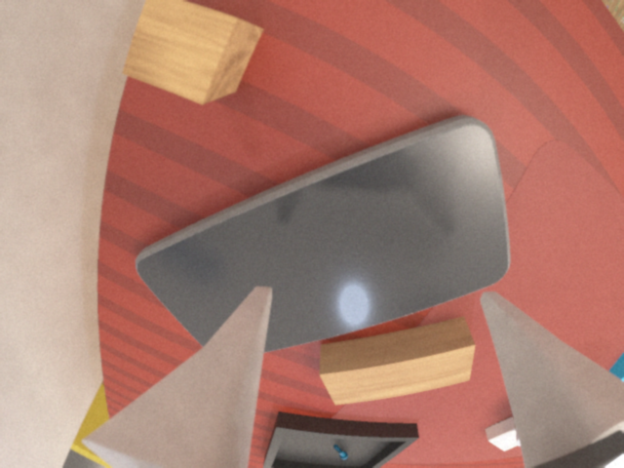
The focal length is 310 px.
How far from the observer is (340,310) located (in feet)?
0.423

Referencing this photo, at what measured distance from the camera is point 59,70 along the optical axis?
7.82 inches

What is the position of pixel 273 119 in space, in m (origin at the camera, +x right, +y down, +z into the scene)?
(-0.013, -0.038, 0.098)

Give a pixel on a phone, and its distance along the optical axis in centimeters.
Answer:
(346, 240), 11.0 centimeters

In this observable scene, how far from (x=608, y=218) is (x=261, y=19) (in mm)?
175

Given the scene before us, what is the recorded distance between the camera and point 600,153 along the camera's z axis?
91 mm

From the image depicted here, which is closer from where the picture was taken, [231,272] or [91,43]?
[231,272]

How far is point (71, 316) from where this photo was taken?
0.440 m

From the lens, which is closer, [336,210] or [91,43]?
[336,210]

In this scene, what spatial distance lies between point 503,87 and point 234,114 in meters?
0.093

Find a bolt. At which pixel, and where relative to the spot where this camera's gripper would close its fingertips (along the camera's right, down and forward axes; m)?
[342, 453], offset (0.005, 0.173, 0.133)

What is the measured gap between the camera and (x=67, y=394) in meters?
0.487

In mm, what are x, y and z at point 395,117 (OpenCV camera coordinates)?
(27, -38, 95)

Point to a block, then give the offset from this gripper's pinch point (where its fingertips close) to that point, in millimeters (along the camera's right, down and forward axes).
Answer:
(398, 362), offset (17, 39, 37)

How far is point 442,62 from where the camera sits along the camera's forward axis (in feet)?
0.275

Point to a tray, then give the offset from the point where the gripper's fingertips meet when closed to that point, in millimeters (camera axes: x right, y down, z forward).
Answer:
(322, 448), offset (-13, 170, 138)

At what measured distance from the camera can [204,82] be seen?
0.065 metres

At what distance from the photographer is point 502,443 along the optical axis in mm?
214

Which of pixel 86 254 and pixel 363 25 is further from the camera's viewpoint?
pixel 86 254

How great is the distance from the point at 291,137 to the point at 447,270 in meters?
0.078

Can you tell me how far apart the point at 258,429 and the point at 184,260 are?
7.21 inches
